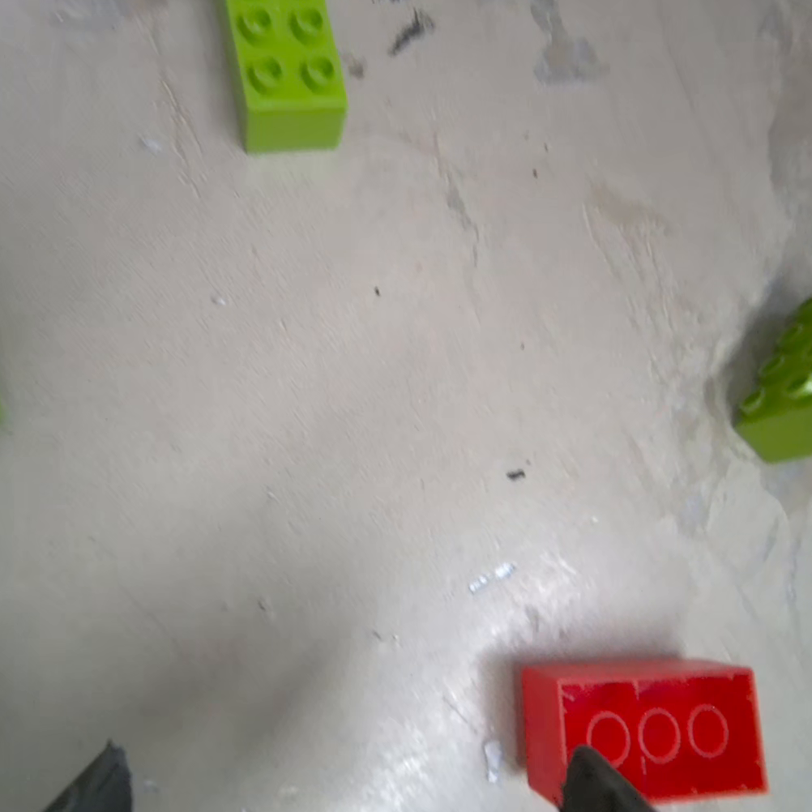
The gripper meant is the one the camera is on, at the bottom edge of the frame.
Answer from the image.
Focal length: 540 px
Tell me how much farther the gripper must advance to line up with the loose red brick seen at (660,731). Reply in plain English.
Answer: Looks like 41 millimetres.
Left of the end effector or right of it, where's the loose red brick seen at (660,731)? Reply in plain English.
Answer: The loose red brick seen at (660,731)? right.
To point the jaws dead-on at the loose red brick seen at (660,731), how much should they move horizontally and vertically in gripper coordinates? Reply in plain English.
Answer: Move the gripper 89 millimetres to the right and 44 millimetres down.
